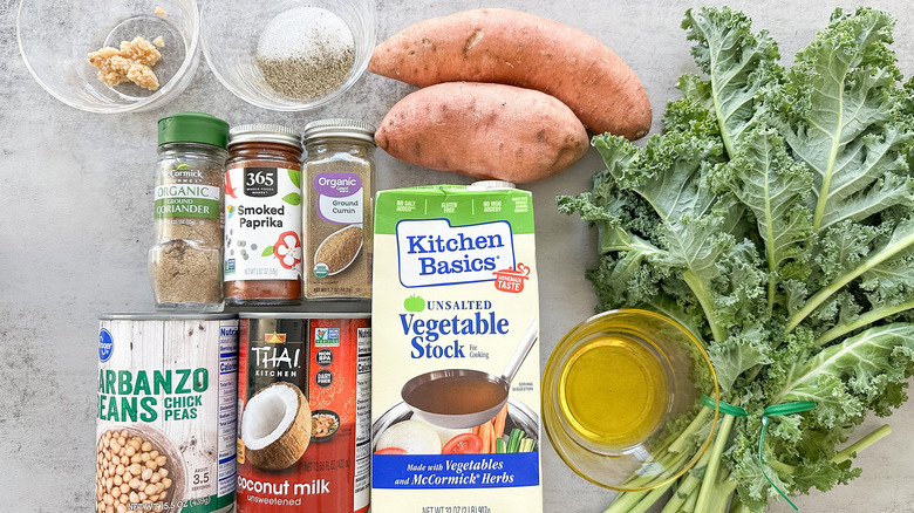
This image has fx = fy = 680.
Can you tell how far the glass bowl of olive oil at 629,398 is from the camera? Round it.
Roughly 0.37 metres.
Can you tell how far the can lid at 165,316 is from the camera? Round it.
Roughly 0.34 metres.
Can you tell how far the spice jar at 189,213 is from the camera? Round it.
Roughly 0.38 metres.
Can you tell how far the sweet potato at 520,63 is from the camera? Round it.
Roughly 0.41 metres.
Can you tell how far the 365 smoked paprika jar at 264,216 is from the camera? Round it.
Roughly 0.37 metres.
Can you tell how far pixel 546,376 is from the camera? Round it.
Roughly 0.37 metres.
